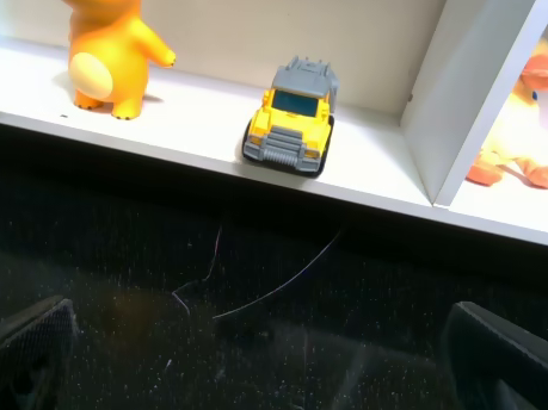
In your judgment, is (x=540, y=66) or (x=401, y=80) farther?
(x=401, y=80)

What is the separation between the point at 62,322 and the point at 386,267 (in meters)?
0.34

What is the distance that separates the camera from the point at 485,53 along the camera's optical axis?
0.27 m

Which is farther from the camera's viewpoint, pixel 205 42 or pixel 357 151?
pixel 205 42

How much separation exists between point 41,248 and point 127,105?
0.473 ft

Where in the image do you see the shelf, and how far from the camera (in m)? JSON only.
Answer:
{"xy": [220, 154], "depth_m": 0.298}

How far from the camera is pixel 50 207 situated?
1.181 ft

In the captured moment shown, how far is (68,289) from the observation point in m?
0.28

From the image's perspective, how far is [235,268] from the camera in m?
0.34

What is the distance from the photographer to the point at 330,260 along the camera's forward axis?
0.38 meters

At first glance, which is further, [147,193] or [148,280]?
[147,193]

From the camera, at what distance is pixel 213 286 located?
32.0 centimetres

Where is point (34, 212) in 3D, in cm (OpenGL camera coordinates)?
(-23.0, -0.7, -34.8)

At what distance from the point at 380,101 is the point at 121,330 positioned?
0.36m

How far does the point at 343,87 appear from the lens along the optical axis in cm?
44.7

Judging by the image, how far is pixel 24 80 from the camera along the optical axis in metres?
0.36

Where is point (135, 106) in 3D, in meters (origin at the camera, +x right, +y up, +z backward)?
(-0.121, 0.086, -0.328)

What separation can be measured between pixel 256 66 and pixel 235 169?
0.664 ft
